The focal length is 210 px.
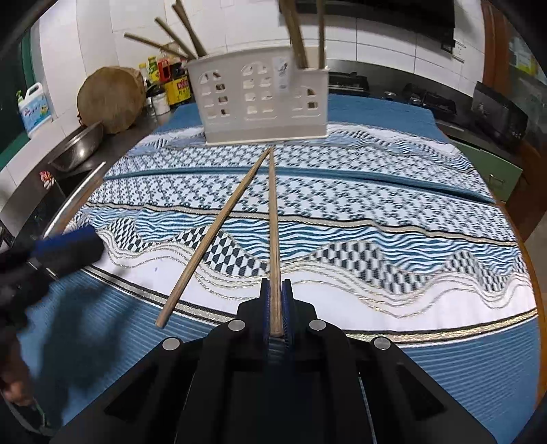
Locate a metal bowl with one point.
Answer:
(78,147)

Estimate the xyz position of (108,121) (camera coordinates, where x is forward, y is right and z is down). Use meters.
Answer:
(0.559, -0.654, -0.444)

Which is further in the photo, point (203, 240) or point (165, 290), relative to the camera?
point (203, 240)

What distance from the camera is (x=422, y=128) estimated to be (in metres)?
0.313

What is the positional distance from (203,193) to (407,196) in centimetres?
22.8

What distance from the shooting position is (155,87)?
56.9cm

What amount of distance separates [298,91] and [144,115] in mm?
776

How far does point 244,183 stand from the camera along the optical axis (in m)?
0.226

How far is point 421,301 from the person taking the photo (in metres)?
0.124

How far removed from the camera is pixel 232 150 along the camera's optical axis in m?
0.281

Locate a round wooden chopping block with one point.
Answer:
(109, 99)

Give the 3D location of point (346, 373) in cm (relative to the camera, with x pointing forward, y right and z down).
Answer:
(5.3, 2.4, 4.5)

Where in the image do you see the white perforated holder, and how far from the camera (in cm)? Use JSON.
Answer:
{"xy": [263, 99], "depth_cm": 24.1}

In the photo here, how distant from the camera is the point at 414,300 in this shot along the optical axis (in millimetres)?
126

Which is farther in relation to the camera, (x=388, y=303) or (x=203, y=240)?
(x=203, y=240)

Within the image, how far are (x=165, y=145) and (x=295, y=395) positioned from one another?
0.411 meters

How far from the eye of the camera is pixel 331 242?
0.554ft

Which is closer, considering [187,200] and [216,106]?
[187,200]

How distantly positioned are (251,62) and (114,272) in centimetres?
28.8

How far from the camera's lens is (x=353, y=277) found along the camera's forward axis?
14.6 cm

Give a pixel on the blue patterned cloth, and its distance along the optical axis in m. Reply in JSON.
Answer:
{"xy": [376, 211], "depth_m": 0.185}
